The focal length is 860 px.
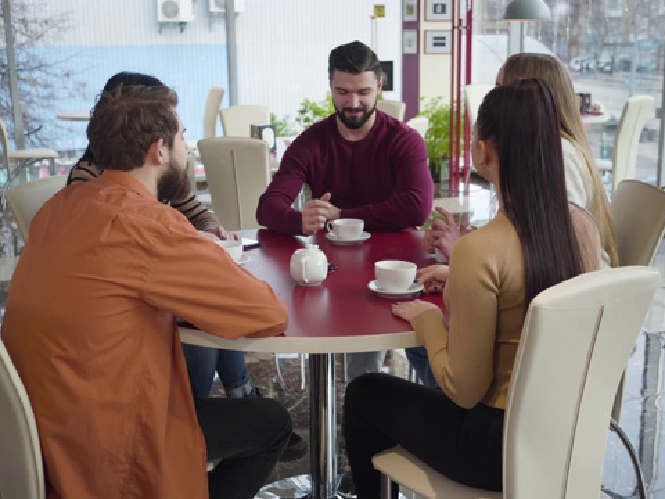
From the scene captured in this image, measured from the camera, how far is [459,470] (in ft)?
5.86

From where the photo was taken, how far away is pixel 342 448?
305 centimetres

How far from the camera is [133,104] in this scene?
1848 mm

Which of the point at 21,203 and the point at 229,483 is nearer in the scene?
the point at 229,483

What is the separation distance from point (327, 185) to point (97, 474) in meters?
1.58

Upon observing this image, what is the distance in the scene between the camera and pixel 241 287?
5.86 feet

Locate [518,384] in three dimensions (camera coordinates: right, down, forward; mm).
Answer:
(336, 243, 1554)

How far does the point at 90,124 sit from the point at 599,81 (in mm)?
6440

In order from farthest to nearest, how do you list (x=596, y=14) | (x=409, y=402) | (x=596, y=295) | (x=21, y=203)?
1. (x=596, y=14)
2. (x=21, y=203)
3. (x=409, y=402)
4. (x=596, y=295)

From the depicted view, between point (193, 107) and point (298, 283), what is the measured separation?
6.84 m

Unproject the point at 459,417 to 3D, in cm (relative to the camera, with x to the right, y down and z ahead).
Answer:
(27, 36, 186)

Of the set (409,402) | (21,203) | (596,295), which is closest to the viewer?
(596,295)

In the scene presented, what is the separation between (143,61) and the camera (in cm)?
844

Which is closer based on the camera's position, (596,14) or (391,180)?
(391,180)

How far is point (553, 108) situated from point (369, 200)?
1.42 meters

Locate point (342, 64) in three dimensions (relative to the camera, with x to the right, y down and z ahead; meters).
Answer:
(0.04, -0.64, 2.97)

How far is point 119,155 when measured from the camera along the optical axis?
6.07 ft

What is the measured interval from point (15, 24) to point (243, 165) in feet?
16.6

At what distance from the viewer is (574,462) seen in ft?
5.61

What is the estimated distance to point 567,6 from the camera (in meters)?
7.86

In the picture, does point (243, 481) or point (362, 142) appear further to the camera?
point (362, 142)

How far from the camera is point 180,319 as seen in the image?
6.34 ft

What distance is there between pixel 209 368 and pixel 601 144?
5.78 meters
